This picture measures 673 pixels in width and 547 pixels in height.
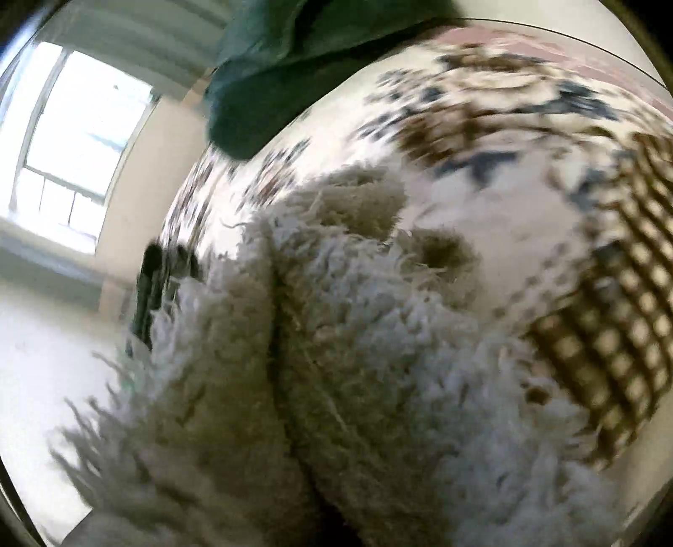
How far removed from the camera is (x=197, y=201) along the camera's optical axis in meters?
0.648

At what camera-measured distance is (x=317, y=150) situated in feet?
0.946

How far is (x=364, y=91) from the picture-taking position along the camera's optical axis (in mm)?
282

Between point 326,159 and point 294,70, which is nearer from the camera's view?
point 326,159

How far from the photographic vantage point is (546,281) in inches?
3.61

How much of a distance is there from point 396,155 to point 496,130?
0.088 meters

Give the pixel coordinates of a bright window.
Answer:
(80, 139)

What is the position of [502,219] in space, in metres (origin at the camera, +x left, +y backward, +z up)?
(-0.093, -0.120, 0.037)

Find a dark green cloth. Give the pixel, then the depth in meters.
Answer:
[286,67], 0.367 meters

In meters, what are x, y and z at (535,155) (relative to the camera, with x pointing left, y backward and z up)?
(-0.129, -0.113, 0.084)

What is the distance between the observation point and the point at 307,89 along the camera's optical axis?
398 millimetres

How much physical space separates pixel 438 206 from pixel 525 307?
0.283 ft

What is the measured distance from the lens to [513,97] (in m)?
0.132

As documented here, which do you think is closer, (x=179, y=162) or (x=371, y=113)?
(x=371, y=113)

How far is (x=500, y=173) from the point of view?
12.8 centimetres

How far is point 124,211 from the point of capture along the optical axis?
1368 mm

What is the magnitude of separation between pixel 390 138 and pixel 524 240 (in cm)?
16.1

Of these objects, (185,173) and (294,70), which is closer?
(294,70)

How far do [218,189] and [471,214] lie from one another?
56.3 centimetres
